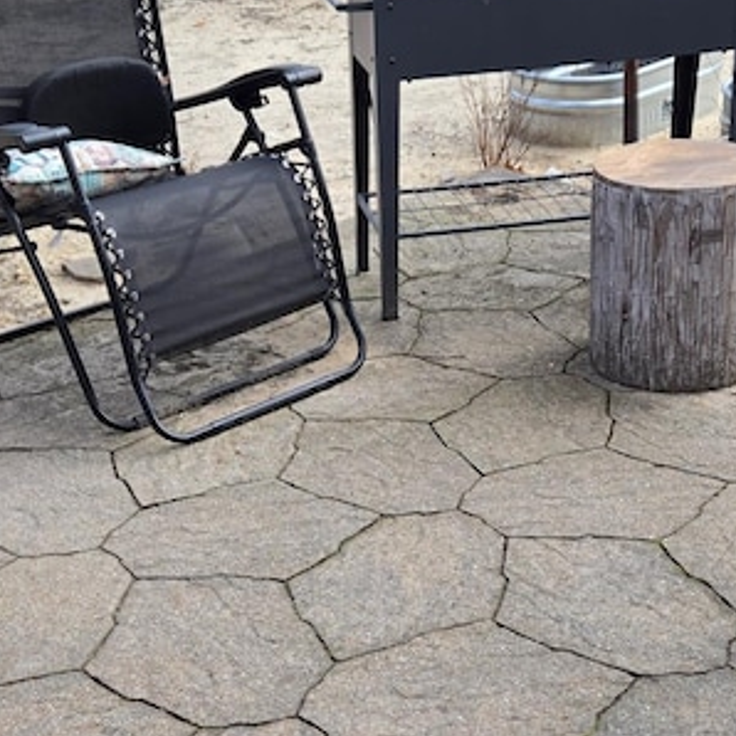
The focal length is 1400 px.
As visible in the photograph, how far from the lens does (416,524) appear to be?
2.95 m

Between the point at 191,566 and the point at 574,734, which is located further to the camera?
the point at 191,566

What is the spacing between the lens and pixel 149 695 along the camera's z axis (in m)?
2.46

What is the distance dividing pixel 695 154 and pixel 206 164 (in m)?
2.80

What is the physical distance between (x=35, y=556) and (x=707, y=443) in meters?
1.52

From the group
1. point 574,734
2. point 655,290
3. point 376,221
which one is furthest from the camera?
point 376,221

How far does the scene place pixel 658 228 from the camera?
3.29 m

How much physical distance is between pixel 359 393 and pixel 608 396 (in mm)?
633

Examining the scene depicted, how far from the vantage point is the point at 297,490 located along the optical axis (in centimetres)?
314

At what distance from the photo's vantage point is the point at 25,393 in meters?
3.74

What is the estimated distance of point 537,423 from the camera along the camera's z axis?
132 inches

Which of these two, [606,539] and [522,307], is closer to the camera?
[606,539]

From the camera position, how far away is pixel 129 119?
3978mm

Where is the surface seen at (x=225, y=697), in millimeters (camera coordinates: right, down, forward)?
(-249, 579, 2439)

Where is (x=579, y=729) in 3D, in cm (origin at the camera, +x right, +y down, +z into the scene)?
(35, 60, 228)

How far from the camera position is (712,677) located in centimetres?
239

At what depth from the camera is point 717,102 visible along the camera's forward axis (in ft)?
21.0

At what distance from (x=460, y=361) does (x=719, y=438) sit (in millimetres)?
787

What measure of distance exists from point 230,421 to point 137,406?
0.32 meters

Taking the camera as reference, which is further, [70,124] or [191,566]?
[70,124]

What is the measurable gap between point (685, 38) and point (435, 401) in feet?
4.03

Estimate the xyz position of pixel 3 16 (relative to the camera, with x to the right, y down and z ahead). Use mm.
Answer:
(-975, -939, 3903)

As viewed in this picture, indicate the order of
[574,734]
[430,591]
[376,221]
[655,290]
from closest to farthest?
[574,734], [430,591], [655,290], [376,221]
